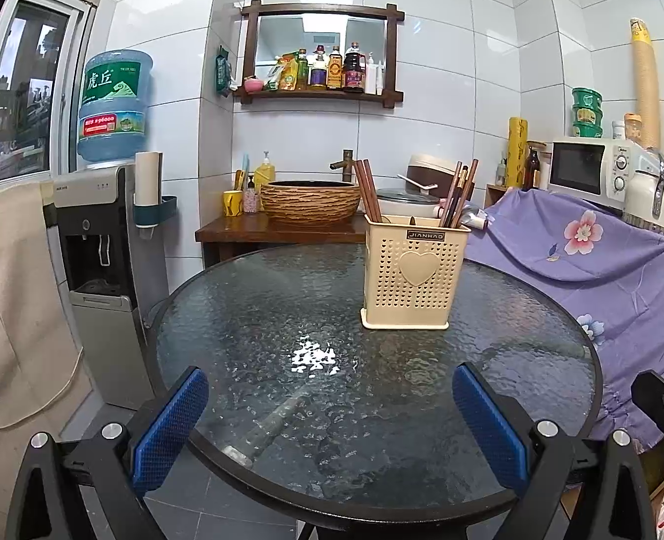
### In this picture, how far from the camera is the cream perforated utensil holder at pixel x=413, y=275?
The cream perforated utensil holder at pixel x=413, y=275 has a depth from the camera of 405 mm.

### Of the two, point x=89, y=249 and the round table at pixel x=431, y=441, which one is farther back?
From the camera's viewpoint, the farther of point x=89, y=249 and the round table at pixel x=431, y=441 is point x=89, y=249.

### Which object has the greater depth, point x=504, y=301 or point x=485, y=149?
Of the two, point x=504, y=301 and point x=485, y=149, the farther is point x=485, y=149.

### Let me know the depth of point x=427, y=203.
Seen from the camera, point x=427, y=203 lies at a depth of 993 mm.

### Distance of point x=481, y=225 from the lens?
Looking through the camera, point x=481, y=225 is about 922 mm away.

### farther from camera: point x=110, y=129 or point x=510, y=330?
From the camera's viewpoint, the farther of point x=110, y=129 and point x=510, y=330 is point x=110, y=129.

